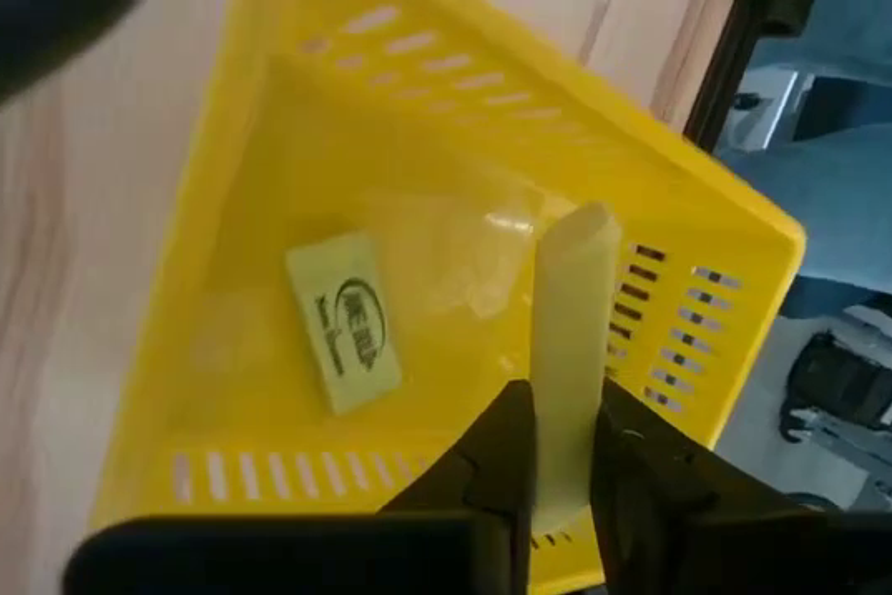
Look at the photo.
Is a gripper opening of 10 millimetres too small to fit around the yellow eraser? yes
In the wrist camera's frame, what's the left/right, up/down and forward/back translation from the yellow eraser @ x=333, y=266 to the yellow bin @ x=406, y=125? right 19 millimetres, up 38 millimetres, forward 1 millimetre
